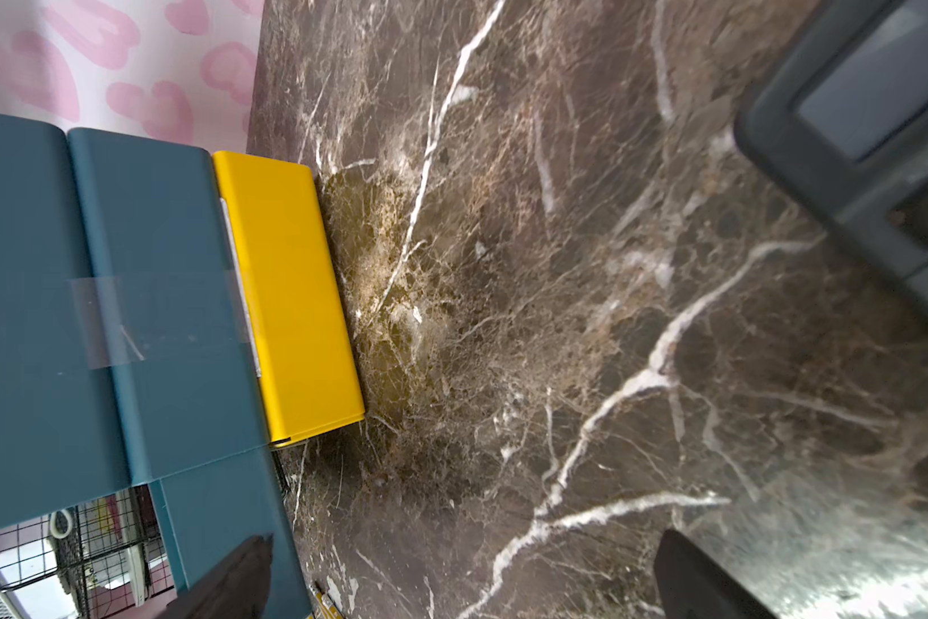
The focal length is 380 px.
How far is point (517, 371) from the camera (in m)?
0.200
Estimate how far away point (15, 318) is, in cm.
19.1
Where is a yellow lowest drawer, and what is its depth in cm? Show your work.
Position in the image: (309, 388)
Opposite edges: (262, 158), (319, 433)
Size in pixels = √((319 - 262)² + (433 - 158)²) = 281 px
Real size ≈ 20.4 cm
Depth = focal length · real size / size in pixels = 380 · 20.4 / 281 = 27.6 cm
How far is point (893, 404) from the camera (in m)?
0.106
